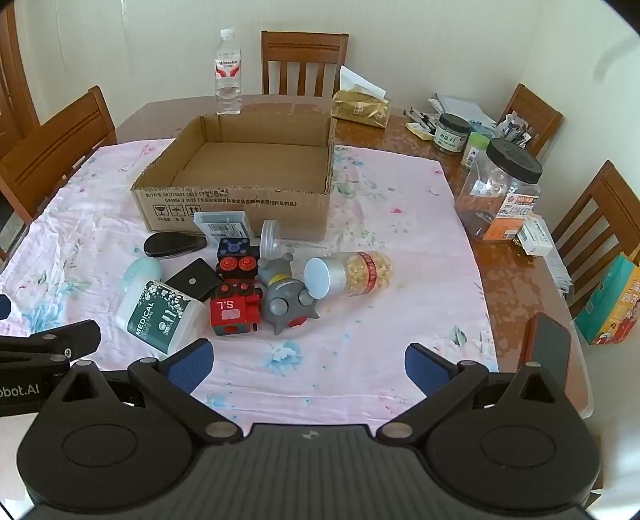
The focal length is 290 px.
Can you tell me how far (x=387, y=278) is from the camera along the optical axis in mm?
312

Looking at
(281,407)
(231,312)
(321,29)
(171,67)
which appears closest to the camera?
(281,407)

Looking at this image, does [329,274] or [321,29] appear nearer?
[329,274]

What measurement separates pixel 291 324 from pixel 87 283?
282 mm

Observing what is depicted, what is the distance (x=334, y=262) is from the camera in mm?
273

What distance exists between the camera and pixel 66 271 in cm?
32.1

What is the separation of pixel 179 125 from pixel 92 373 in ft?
2.282

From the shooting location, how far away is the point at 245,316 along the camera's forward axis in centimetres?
28.1

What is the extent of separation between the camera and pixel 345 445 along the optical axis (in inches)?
2.02

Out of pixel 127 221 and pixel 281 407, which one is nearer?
pixel 281 407

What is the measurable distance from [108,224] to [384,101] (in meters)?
0.595

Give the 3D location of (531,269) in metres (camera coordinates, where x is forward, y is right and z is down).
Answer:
(0.383, 0.358, -0.010)

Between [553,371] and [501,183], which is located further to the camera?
[501,183]

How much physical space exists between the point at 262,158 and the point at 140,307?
0.331 metres

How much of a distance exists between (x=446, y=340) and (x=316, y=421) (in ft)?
0.550

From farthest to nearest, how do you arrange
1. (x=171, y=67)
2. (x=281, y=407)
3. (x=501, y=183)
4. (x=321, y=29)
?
1. (x=171, y=67)
2. (x=321, y=29)
3. (x=501, y=183)
4. (x=281, y=407)

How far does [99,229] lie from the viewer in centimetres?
37.4

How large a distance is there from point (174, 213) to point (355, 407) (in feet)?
1.008

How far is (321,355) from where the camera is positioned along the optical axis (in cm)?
28.9

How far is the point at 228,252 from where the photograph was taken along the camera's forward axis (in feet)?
1.076

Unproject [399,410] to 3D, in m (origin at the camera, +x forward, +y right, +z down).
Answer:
(0.256, 0.087, 0.129)

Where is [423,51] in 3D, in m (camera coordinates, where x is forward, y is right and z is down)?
(1.031, 0.538, -1.050)

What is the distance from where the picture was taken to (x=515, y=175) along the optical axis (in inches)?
12.22
